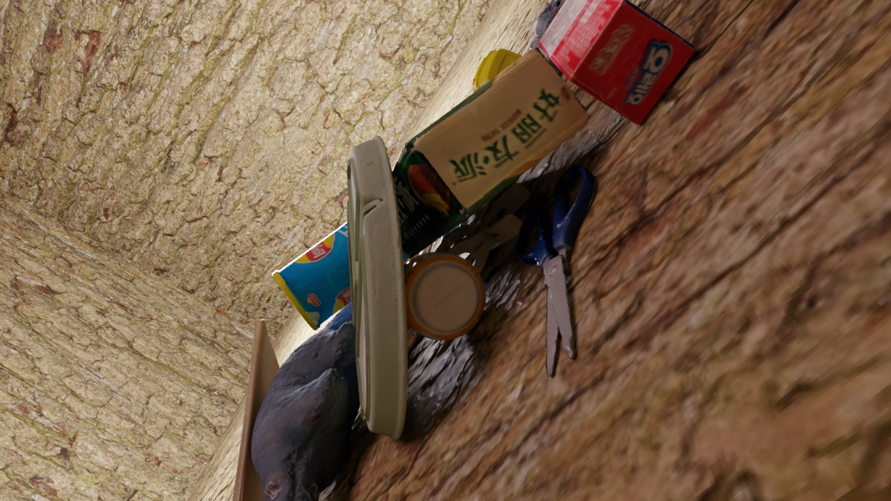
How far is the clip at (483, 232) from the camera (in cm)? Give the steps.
Edges: (437, 252), (523, 185)
Physical span: about 8.9 cm
Span in the image = sqrt((523 - 437)^2 + (252 - 185)^2) = 109 px
Focal length: about 640 px
Depth = focal length * physical span / span in the image = 640 * 8.9 / 109 = 52.3 cm
